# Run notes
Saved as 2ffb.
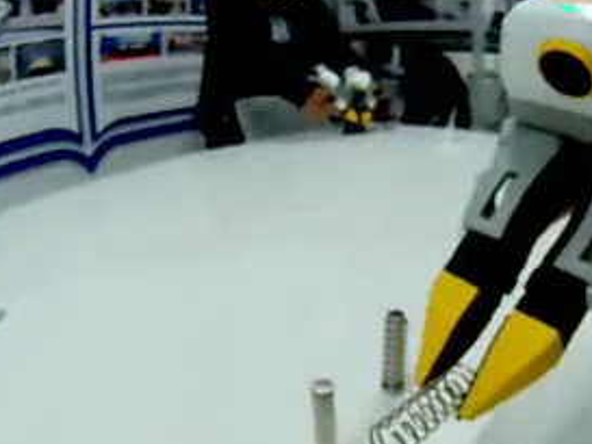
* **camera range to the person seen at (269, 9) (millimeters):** 1402
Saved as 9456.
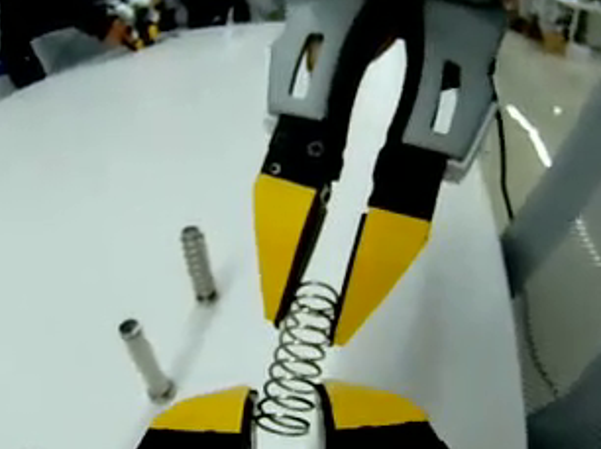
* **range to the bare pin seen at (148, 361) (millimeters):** 197
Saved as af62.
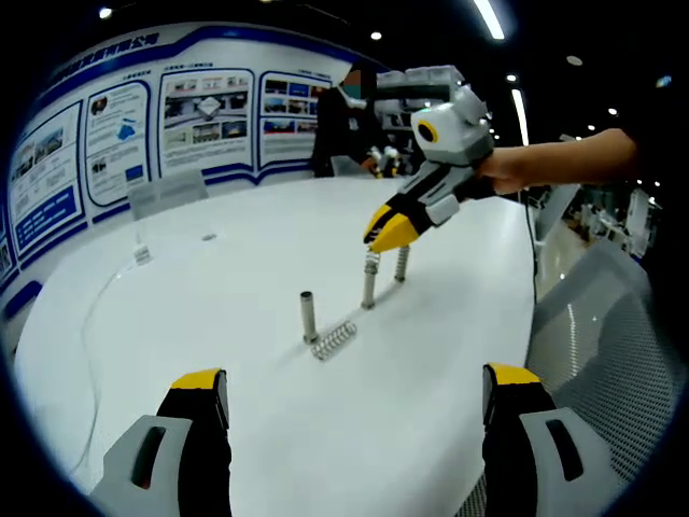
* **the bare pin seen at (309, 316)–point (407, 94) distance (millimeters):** 3044
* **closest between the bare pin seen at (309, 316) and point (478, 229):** bare pin seen at (309, 316)
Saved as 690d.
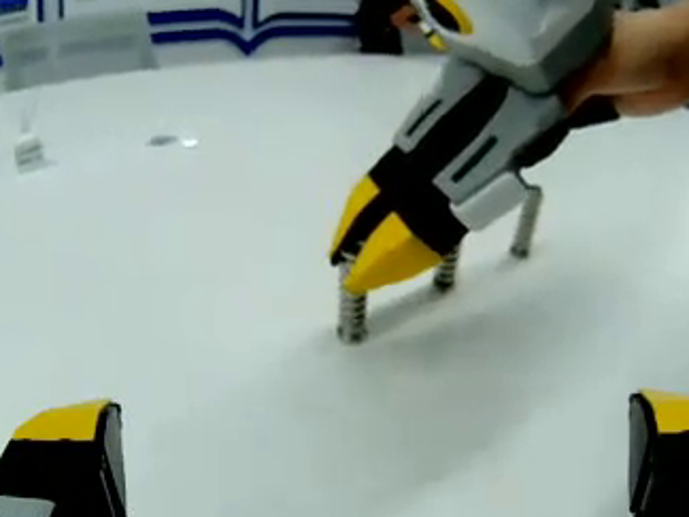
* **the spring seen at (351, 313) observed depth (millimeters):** 243
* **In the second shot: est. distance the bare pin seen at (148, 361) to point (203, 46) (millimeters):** 1174
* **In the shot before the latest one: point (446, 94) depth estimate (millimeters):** 1895
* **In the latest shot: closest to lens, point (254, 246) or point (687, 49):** point (687, 49)
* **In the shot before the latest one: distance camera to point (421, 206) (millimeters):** 209
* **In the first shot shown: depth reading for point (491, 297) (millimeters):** 173
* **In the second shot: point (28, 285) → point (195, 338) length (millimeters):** 169
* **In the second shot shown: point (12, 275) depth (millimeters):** 307
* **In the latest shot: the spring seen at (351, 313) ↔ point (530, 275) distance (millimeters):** 157
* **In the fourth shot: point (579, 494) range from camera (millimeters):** 167
